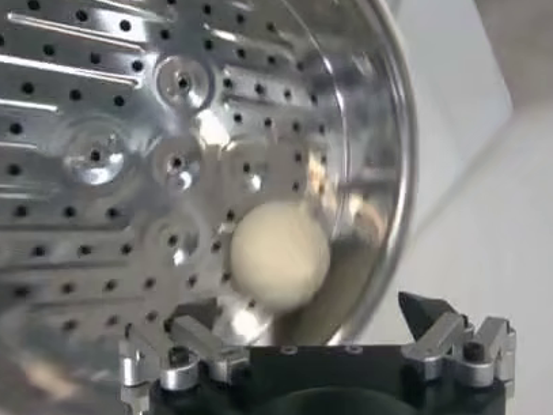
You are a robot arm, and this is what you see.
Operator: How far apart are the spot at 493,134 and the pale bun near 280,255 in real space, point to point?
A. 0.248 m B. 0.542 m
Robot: B
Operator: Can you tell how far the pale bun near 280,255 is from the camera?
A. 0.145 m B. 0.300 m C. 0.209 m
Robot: B
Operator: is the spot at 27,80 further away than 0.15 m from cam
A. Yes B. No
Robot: A
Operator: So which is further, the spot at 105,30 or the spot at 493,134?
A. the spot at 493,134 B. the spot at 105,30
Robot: A
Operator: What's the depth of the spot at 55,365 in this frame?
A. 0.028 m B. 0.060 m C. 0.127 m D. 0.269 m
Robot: D
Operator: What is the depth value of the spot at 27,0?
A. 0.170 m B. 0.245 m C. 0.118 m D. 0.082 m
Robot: B
